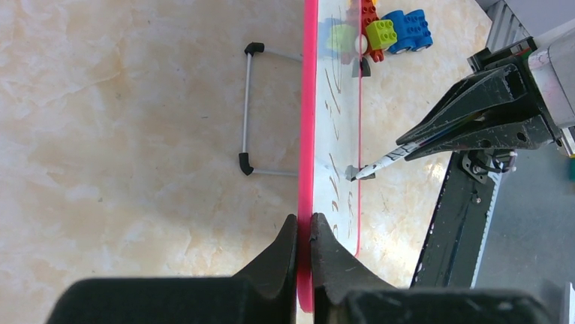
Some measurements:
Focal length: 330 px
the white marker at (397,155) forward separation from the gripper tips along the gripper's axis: 135 mm
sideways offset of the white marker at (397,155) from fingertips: 86 mm right
